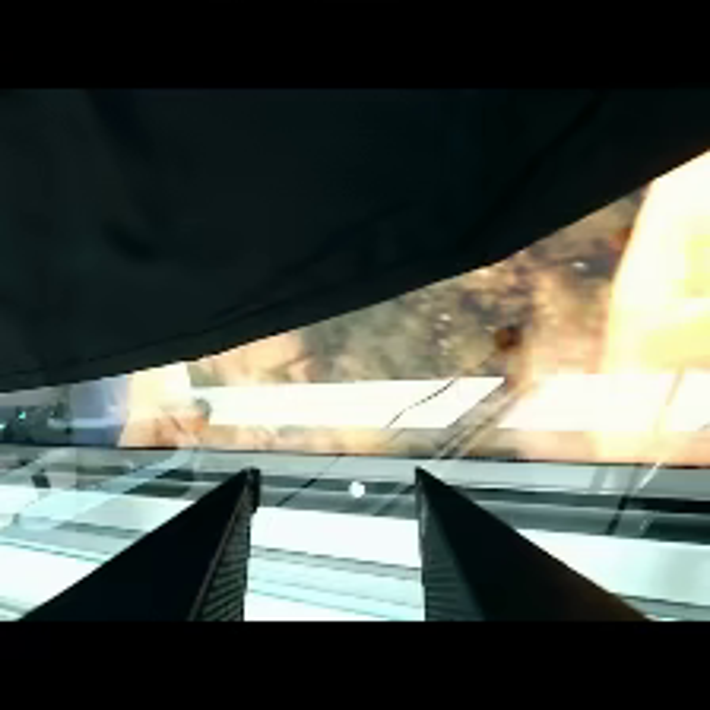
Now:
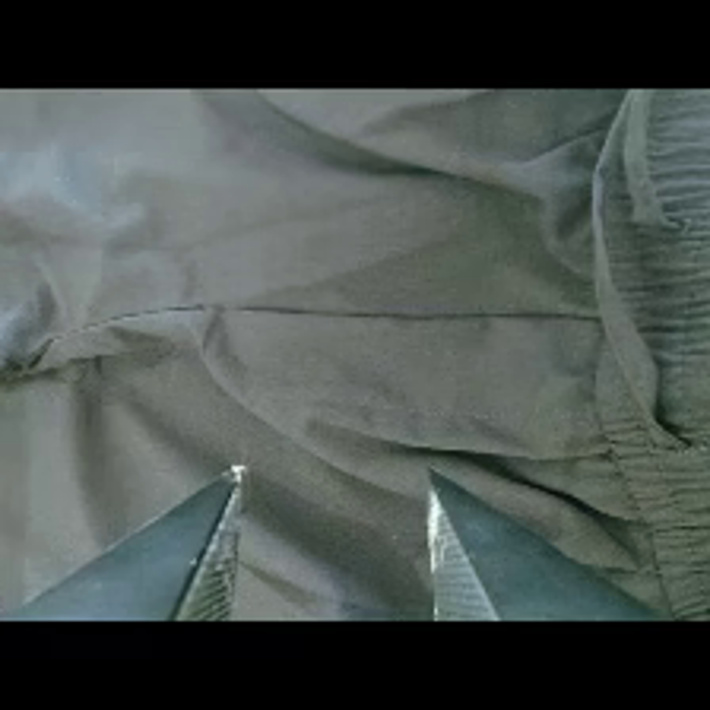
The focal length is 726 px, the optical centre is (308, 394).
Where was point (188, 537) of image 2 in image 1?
on the gripper
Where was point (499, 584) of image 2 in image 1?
on the gripper
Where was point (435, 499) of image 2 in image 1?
on the gripper
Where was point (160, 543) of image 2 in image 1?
on the gripper
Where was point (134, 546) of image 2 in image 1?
on the gripper
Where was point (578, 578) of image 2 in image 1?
on the gripper
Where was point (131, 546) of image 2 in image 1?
on the gripper
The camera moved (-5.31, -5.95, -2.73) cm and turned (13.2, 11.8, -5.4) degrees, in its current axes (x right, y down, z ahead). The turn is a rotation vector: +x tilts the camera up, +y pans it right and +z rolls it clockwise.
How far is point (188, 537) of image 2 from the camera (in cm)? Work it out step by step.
Match in image 1: it moves with the camera, so can't triangulate
Depth: about 12.7 cm
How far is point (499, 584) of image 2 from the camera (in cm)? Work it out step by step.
Match in image 1: it moves with the camera, so can't triangulate
Depth: about 12.0 cm
